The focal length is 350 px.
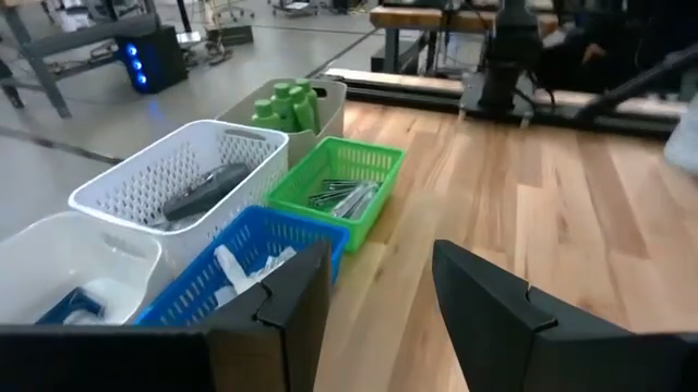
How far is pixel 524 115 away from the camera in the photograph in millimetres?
614

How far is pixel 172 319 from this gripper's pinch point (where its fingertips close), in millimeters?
242

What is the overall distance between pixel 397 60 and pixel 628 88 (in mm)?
1308

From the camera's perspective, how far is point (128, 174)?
1.253ft

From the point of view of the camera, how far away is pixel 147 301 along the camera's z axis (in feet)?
0.868

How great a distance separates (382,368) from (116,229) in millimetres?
252

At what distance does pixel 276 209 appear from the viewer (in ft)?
1.154

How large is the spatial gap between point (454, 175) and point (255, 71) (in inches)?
147.31

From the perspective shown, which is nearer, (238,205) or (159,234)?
(159,234)

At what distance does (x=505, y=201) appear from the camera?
1.472 ft

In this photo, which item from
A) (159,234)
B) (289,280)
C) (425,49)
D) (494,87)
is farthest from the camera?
(425,49)

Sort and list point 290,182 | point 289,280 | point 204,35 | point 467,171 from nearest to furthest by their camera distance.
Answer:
1. point 289,280
2. point 290,182
3. point 467,171
4. point 204,35

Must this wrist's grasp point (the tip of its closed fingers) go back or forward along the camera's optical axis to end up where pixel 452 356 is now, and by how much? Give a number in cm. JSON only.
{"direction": "forward", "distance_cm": 17.7}

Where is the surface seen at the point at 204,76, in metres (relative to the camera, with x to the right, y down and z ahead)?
(-1.556, -1.299, 3.721)

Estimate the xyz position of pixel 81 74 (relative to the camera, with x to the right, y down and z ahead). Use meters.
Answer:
(-2.928, -1.354, 3.786)

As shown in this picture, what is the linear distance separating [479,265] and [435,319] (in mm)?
251

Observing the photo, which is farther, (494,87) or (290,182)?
(494,87)

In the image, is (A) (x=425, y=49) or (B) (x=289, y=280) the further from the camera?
(A) (x=425, y=49)

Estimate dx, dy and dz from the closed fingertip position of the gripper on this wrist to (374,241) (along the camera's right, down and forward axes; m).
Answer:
(0.016, 0.028, 0.289)

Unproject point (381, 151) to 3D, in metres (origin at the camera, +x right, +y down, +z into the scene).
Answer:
(0.038, -0.061, 0.455)

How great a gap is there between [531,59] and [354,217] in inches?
16.22

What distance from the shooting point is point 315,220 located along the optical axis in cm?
33.8

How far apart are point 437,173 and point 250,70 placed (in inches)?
149.58

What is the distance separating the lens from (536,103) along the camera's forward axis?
64.0cm

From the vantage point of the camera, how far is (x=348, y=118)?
66.5cm

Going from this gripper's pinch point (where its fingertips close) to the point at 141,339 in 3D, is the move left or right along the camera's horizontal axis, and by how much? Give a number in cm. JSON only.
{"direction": "left", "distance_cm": 3.1}

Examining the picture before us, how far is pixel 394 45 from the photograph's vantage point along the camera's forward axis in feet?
5.400
